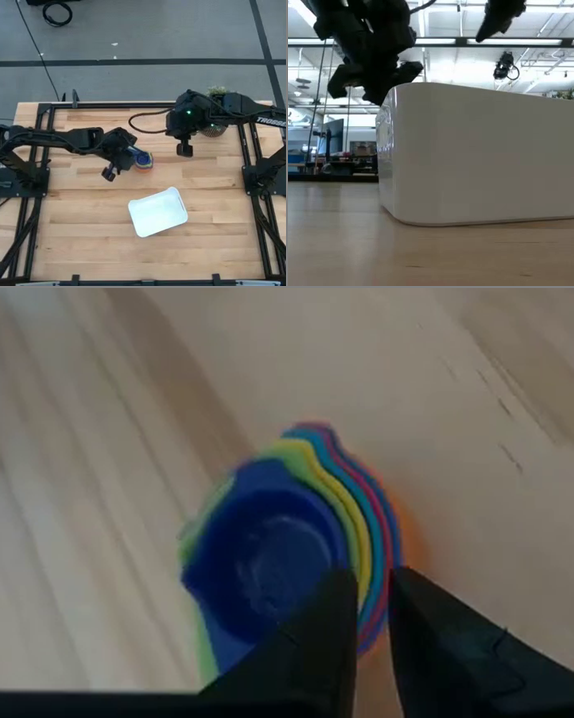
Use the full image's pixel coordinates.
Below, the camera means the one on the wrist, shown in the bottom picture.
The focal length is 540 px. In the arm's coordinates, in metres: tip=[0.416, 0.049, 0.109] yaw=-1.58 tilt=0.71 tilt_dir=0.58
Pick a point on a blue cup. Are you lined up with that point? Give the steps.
Blue cup: at (273, 552)
Where the gripper would land, going straight down: (487, 607)
Error right in the picture ~ -0.056 m
Error up in the picture ~ 0.017 m
Picture right, in the arm's axes = (cos(yaw), sin(yaw)) = (cos(-1.58), sin(-1.58)) = (-0.009, -1.000)
Picture up, in the arm's axes = (-sin(yaw), cos(yaw)) = (1.000, -0.009)
Move = error right * picture right + error up * picture up = -0.056 * (-0.009, -1.000) + 0.017 * (1.000, -0.009) = (0.018, 0.056) m
Goal = tip + move = (0.416, 0.049) + (0.018, 0.056) = (0.434, 0.105) m
Distance to move = sqrt(0.018**2 + 0.056**2) = 0.059 m
Lined up (within 0.02 m)? 0.059 >= 0.02, so no
